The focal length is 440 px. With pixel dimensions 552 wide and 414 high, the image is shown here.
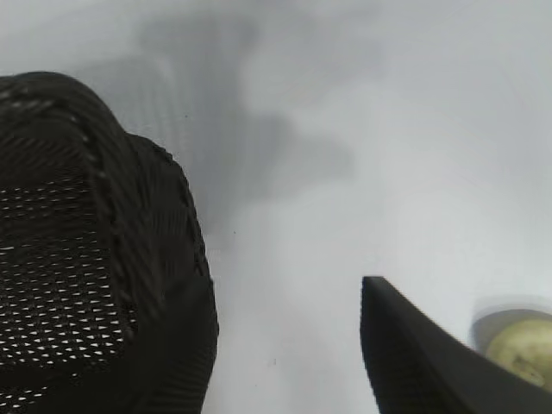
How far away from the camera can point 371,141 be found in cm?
31.8

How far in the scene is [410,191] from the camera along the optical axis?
0.31 meters

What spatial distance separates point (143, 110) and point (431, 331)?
0.33 metres

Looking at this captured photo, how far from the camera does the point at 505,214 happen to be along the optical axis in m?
0.29

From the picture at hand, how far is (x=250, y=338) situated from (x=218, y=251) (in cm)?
6.9

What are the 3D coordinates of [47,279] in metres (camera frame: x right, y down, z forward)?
(-0.176, 0.063, 0.340)

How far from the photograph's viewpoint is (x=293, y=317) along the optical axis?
0.32 metres

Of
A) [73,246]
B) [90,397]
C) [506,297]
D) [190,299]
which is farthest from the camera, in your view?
[73,246]

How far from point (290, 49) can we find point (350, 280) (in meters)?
0.18

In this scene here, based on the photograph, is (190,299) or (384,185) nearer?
(190,299)

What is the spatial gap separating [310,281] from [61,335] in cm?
19.3

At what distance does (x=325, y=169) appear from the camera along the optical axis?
0.33 metres

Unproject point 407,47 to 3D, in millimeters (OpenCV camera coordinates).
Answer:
(92, -107, 319)

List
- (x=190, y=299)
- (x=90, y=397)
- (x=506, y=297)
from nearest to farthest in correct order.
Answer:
(x=90, y=397), (x=190, y=299), (x=506, y=297)

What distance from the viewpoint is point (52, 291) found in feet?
1.11

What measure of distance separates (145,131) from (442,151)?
0.760ft

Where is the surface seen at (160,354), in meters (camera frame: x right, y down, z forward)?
(-0.022, 0.029, 0.081)

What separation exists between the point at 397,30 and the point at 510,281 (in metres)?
0.19

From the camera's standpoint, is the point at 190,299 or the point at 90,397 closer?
the point at 90,397

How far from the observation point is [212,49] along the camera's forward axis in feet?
1.17

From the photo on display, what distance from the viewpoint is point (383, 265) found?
12.14 inches

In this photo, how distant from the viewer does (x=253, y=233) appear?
13.14 inches

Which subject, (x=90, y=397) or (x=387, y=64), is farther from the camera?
(x=387, y=64)
